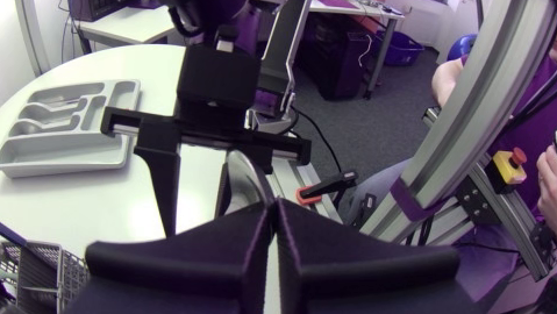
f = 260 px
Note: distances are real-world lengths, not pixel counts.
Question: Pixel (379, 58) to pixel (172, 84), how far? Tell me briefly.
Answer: roughly 161.9 cm

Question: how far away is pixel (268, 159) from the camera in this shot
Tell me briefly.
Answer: It's about 19.3 cm away.

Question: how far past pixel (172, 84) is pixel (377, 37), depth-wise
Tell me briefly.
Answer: 140.4 cm, approximately.

